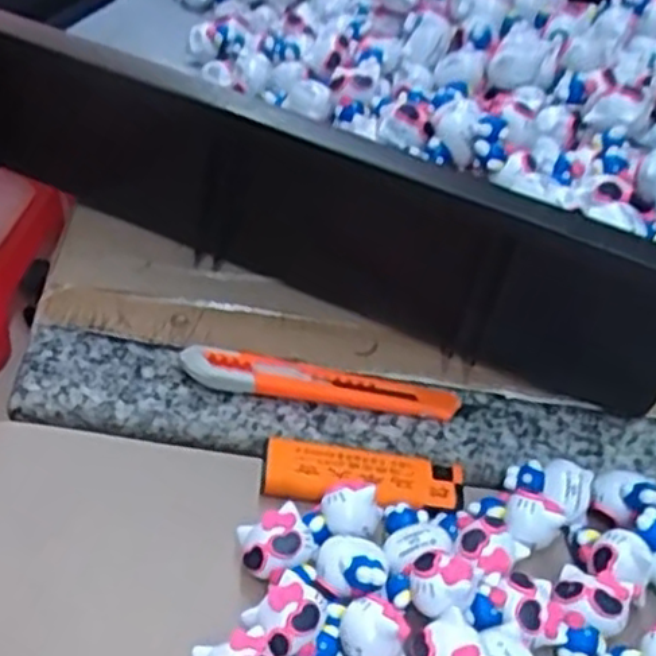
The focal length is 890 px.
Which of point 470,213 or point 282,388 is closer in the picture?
point 470,213

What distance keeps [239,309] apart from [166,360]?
0.046 metres

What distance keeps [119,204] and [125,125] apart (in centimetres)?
5.6

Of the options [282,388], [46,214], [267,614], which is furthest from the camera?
[46,214]

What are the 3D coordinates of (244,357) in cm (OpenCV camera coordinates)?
(-3.7, 1.3, 38.2)

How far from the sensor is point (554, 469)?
14.42 inches

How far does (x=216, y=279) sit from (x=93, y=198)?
0.073 meters

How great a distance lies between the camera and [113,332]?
390 mm

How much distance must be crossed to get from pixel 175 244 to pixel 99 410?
0.342 feet

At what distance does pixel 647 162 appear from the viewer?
0.402m

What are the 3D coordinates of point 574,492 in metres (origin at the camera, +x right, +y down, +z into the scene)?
(0.096, 0.065, 0.357)

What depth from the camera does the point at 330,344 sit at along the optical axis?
0.407 meters

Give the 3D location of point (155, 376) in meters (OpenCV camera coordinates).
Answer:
(-0.075, 0.021, 0.382)

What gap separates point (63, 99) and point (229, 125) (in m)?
0.081

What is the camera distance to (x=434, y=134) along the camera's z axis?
0.426 meters

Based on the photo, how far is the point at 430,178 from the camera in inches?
13.59

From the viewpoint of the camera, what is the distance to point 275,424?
374 mm

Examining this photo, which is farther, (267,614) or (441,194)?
(441,194)

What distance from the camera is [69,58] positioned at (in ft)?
1.220

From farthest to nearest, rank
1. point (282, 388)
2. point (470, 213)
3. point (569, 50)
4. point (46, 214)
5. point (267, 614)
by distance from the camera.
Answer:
1. point (46, 214)
2. point (569, 50)
3. point (282, 388)
4. point (470, 213)
5. point (267, 614)

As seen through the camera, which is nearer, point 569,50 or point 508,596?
point 508,596

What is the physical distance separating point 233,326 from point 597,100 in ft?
0.690

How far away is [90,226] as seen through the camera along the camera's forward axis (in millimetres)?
438
